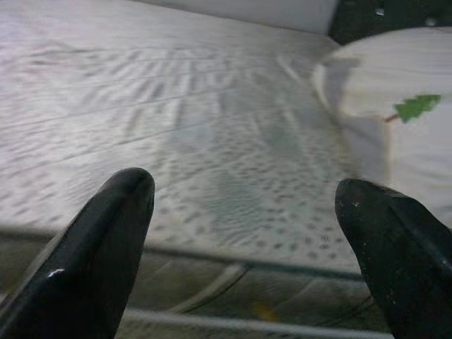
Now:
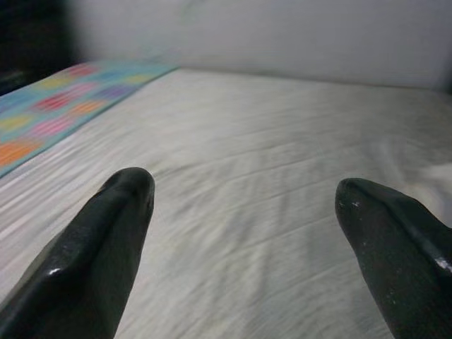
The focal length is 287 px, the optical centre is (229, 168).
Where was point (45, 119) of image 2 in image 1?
out of view
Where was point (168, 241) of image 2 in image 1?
[72, 95]
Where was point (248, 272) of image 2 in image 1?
[159, 113]
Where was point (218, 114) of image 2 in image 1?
[118, 23]
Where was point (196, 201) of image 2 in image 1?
[100, 73]
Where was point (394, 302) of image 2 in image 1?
on the gripper
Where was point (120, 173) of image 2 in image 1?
on the gripper
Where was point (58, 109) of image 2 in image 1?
out of view
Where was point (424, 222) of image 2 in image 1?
on the gripper
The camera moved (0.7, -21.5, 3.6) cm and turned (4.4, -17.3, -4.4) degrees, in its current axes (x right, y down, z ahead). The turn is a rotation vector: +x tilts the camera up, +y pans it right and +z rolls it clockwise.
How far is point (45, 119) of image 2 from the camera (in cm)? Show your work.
Match in image 1: out of view, so can't triangulate
Estimated depth ~ 85.3 cm
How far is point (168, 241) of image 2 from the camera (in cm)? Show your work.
Match in image 1: (72, 95)
Lens distortion: small
Corrected for the turn = (72, 95) rotated by (-4.4, 17.3, 4.4) degrees = (177, 117)
Shift in y = 117 - 241 = -124 px
Pixels from centre = 117 - 168 = -51 px
Depth = (focal length * move down - pixels from centre * move ahead) / shift = (287 * (-21.5) - (-51) * 3.6) / (-124) = (-6170.5 - (-183.6)) / (-124) = -5986.9 / (-124) = 48.3 cm
